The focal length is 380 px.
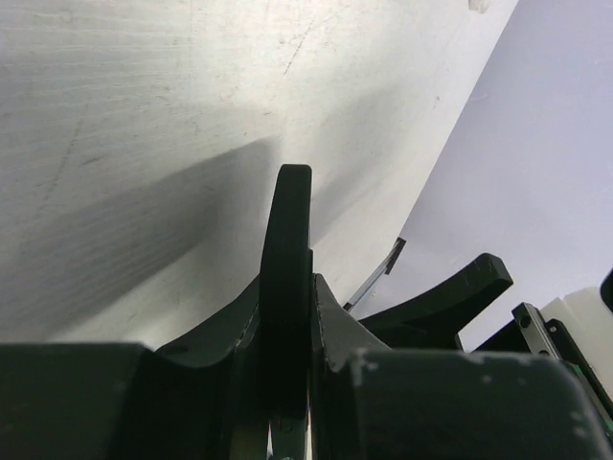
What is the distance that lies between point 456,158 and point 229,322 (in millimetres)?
591

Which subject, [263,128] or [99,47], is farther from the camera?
[263,128]

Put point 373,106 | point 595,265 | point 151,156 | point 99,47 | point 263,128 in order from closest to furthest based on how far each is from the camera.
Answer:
point 99,47 → point 151,156 → point 263,128 → point 373,106 → point 595,265

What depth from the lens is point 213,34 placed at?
0.102m

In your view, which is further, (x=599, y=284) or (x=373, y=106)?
(x=599, y=284)

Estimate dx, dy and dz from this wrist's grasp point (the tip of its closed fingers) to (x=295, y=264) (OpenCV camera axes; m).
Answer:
(0.003, -0.009, -0.048)

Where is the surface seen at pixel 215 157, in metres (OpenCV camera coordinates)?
(-0.031, -0.027, 0.131)

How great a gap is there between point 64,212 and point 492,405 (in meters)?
0.099

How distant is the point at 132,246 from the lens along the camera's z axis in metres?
0.120

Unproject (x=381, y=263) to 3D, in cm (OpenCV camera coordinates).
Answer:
(13.8, 5.1, 67.4)

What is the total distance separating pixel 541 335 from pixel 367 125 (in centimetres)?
15.0

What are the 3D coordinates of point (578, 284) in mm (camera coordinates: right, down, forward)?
(429, 78, 582)

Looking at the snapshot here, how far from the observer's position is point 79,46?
75 mm

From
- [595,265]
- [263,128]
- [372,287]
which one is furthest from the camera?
[372,287]

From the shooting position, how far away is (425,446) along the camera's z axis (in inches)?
1.15

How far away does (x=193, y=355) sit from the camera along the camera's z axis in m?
0.068

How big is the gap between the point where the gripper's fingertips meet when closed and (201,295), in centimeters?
5.2

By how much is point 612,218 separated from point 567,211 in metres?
0.053

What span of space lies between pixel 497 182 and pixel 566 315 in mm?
465

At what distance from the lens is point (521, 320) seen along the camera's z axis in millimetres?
185

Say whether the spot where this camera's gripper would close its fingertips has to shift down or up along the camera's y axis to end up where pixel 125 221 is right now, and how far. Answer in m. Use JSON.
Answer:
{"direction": "up", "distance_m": 0.021}

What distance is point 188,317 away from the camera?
0.177m

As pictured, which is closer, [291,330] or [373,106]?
[291,330]

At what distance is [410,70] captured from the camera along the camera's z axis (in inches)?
9.83

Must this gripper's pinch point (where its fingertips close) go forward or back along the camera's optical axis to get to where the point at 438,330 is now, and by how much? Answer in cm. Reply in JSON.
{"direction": "forward", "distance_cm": 5.5}

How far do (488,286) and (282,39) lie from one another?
148 mm

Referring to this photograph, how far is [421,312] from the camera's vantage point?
204mm
